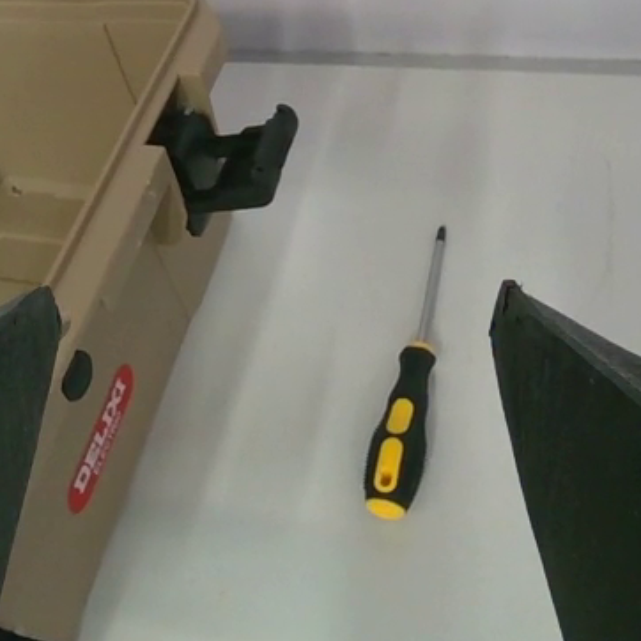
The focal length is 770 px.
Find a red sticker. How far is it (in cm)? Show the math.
Location: (107, 427)
Edges: (71, 512), (130, 368)
Span in pixels = √((130 - 71)² + (512 - 368)²) = 156 px
Actual span ≈ 7.8 cm
Distance from the camera = focal length × actual span / span in pixels = 770 × 7.8 / 156 = 38.5 cm
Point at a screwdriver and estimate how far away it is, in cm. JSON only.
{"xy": [399, 443], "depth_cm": 40.0}
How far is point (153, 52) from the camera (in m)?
0.459
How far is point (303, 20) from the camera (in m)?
0.653
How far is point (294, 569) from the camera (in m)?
0.397
